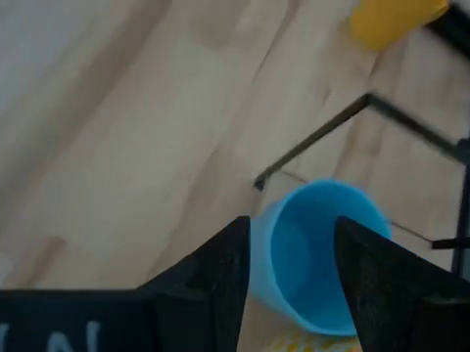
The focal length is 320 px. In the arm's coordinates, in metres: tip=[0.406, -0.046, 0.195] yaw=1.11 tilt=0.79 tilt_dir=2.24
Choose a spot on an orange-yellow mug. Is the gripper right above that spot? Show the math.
Orange-yellow mug: at (395, 20)
Spot straight below the gripper: (189, 271)
Offset right in the picture ≈ 0.216 m
Offset up in the picture ≈ 0.308 m
Picture right, in the arm's axes = (cos(yaw), sin(yaw)) = (cos(1.11), sin(1.11)) = (0.445, 0.896)
Picture up, in the arm's axes = (-sin(yaw), cos(yaw)) = (-0.896, 0.445)
Move = offset right × picture right + offset up × picture up = 0.216 × (0.445, 0.896) + 0.308 × (-0.896, 0.445) = (-0.180, 0.331) m
Goal = tip + move = (0.406, -0.046) + (-0.180, 0.331) = (0.226, 0.285) m
Length of the move = √((-0.180)² + 0.331²) = 0.377 m
Lined up (within 0.02 m)? 0.377 ≥ 0.02, so no
